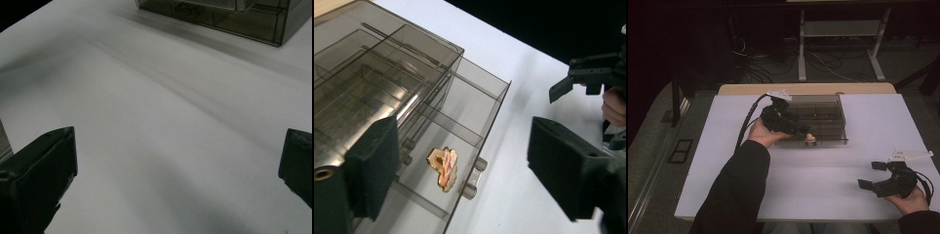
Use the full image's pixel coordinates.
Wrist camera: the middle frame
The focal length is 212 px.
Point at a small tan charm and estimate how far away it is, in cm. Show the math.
Location: (444, 169)
Edges: (442, 149), (442, 188)
Size in pixels = 188 − 149 = 39 px
Actual size ≈ 3.1 cm
Depth = focal length × actual size ÷ size in pixels = 212 × 3.1 ÷ 39 = 16.9 cm
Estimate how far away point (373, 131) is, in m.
0.085
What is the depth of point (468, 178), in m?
0.156
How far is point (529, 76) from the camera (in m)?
0.408
